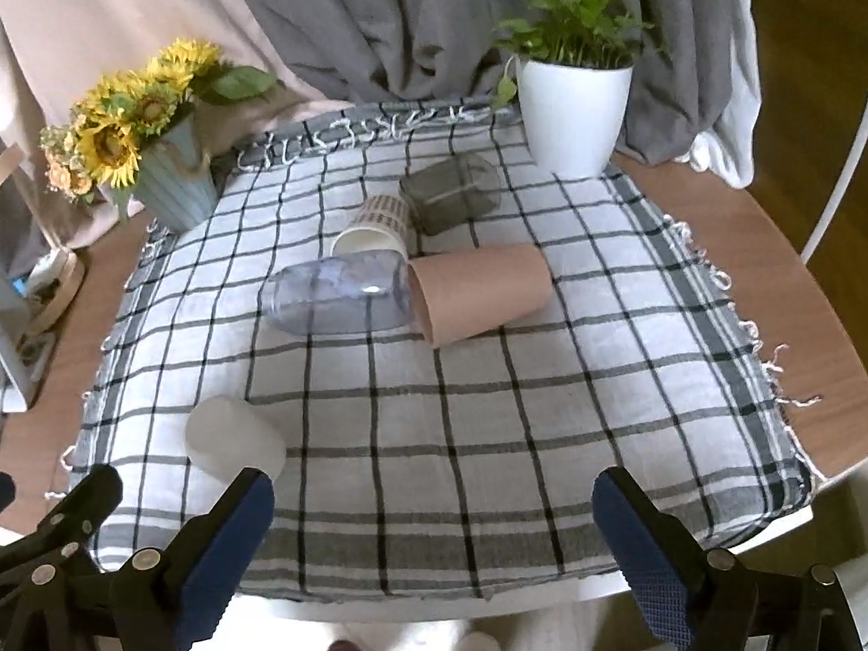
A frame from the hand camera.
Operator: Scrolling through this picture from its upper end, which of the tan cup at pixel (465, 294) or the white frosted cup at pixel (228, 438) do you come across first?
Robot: The tan cup.
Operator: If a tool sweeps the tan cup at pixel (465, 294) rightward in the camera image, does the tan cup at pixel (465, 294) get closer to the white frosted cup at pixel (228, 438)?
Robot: No.
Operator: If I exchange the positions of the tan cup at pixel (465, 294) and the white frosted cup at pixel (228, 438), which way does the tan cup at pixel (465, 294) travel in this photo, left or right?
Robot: Left.
